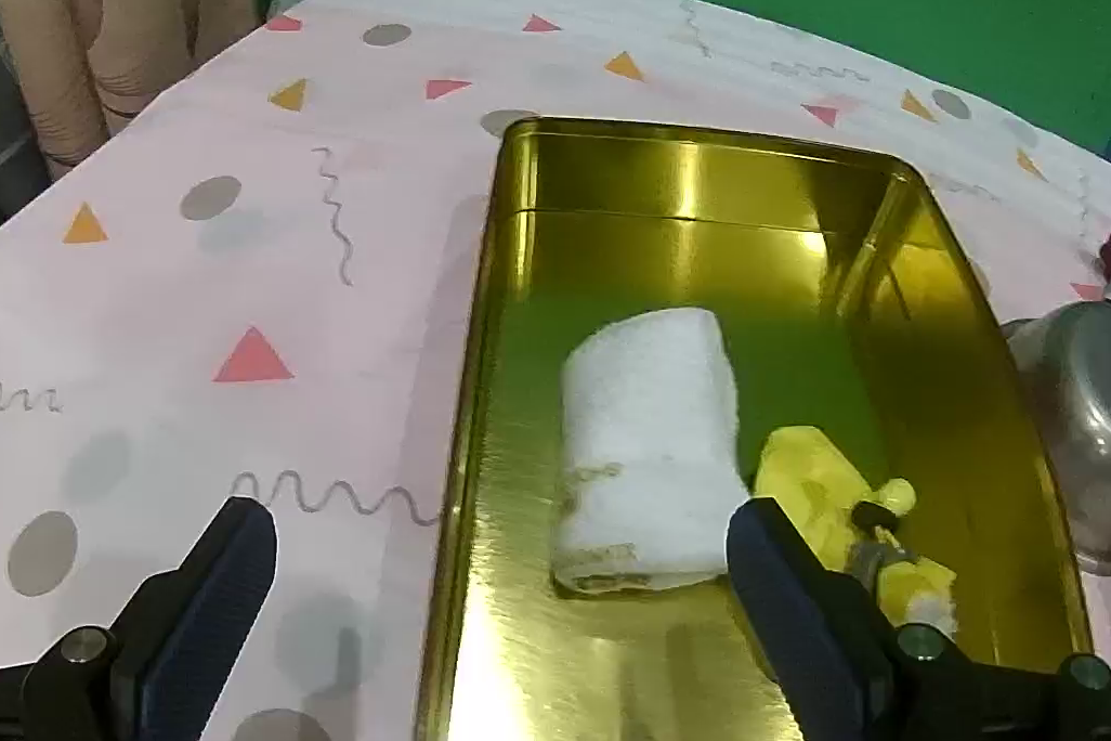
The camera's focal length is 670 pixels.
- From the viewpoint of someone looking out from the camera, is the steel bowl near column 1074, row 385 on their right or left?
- right
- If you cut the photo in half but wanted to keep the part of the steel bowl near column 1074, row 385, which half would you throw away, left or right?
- left
